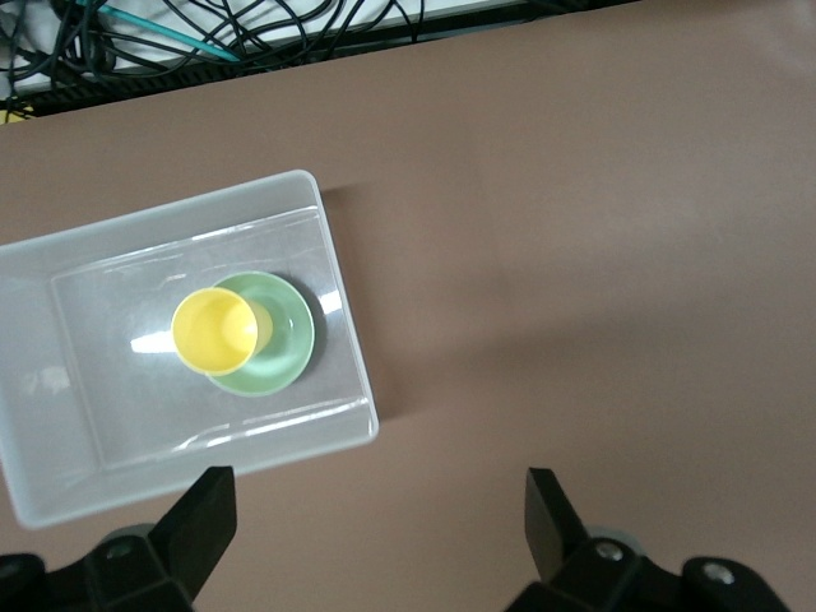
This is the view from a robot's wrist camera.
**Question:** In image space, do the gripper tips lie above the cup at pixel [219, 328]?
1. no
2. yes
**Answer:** 1

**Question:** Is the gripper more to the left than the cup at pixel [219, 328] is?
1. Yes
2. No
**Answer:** 2

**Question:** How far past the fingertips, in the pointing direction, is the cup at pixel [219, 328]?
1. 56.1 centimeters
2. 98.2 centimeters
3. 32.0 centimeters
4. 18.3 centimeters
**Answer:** 3

